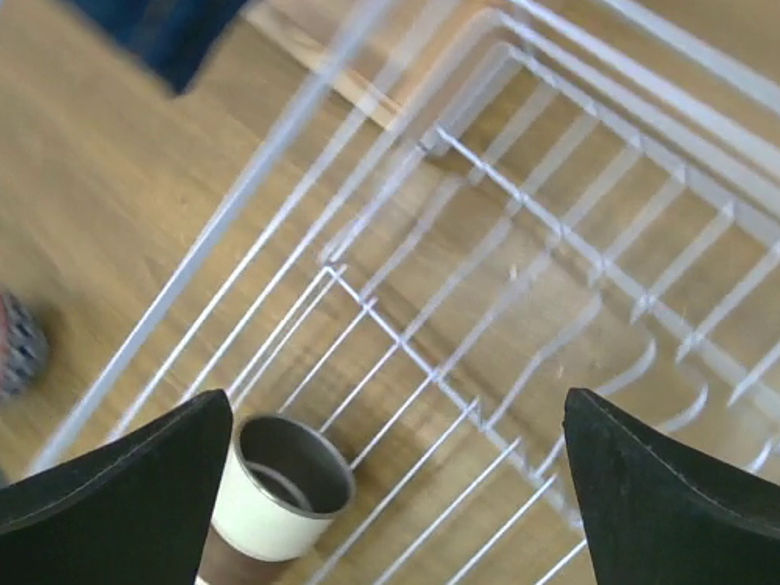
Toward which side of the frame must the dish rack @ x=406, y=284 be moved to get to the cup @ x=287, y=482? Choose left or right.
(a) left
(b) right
a
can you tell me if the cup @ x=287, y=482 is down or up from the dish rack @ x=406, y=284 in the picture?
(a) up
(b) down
b
